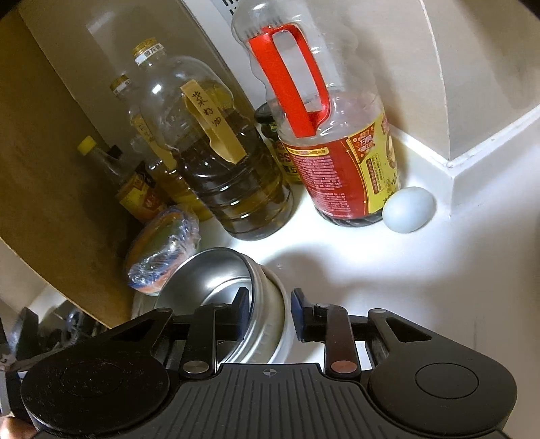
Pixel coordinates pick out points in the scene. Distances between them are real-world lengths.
The distance of the spot at x=104, y=50 from the spot at x=63, y=192 is about 11.7 inches.
Judging by eye, the spot at x=63, y=192 is 11.4 inches from the camera.
The distance between the camera and the spot at x=121, y=434 comes out to 1.3 inches.
The estimated depth of the spot at x=111, y=257 from the camera is 14.3 inches.
Of the spot at x=104, y=50 and the spot at x=317, y=158, the one in front from the camera's view is the spot at x=317, y=158.
The z-distance from the camera to the spot at x=110, y=317 is 12.0 inches.
From the spot at x=110, y=317 to the spot at x=111, y=257 it is 4.1 inches.
The depth of the spot at x=305, y=207 is 13.5 inches.
